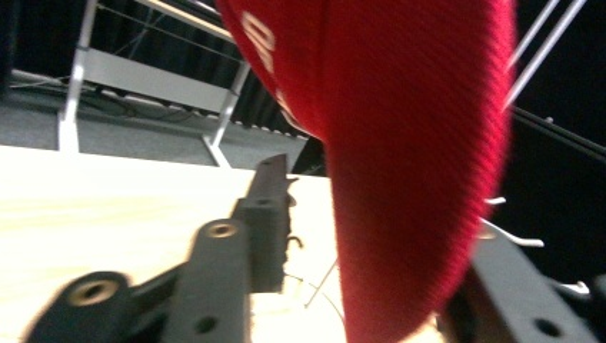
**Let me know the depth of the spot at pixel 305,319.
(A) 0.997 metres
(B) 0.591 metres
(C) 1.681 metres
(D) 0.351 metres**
(D)

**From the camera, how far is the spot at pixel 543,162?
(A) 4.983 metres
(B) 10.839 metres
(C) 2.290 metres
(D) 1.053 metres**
(D)

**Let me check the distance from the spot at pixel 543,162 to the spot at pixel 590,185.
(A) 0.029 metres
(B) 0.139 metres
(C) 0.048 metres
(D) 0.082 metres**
(B)

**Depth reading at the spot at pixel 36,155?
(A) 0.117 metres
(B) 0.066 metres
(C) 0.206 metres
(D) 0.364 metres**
(D)

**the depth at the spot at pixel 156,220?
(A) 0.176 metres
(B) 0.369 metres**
(B)

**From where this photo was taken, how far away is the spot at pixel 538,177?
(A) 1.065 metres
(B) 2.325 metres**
(A)

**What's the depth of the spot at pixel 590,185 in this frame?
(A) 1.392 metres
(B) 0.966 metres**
(B)

